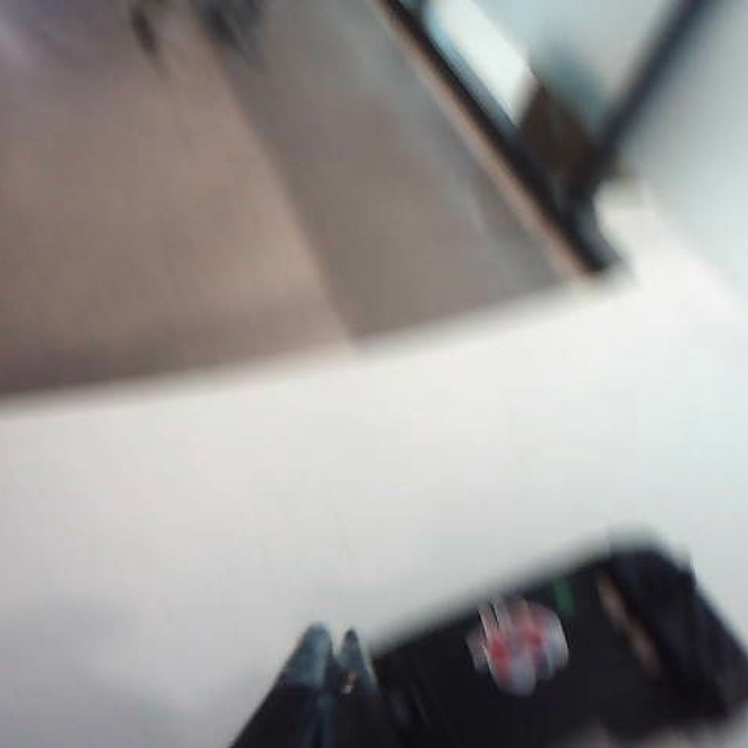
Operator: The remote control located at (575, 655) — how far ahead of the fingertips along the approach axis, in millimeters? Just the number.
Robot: 184
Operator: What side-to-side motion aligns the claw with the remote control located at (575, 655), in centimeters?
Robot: 9.6 to the right
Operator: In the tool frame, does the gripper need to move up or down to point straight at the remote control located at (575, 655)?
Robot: down
